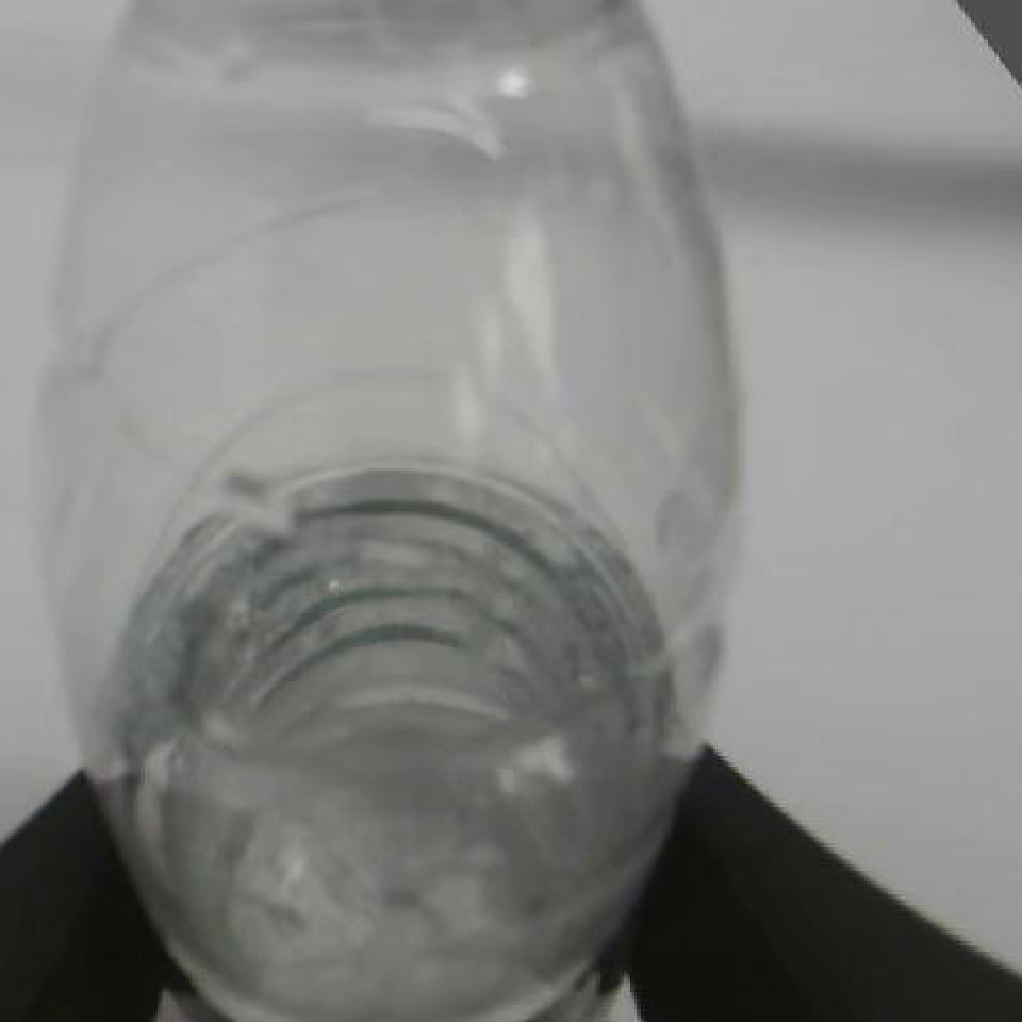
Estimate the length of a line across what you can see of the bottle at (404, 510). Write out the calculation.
Real size ≈ 15.6 cm
Opposite edges: (45, 510), (733, 510)
Size in pixels = 733 - 45 = 688 px
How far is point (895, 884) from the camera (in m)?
0.167
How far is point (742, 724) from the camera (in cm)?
19.0
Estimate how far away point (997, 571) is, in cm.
21.6
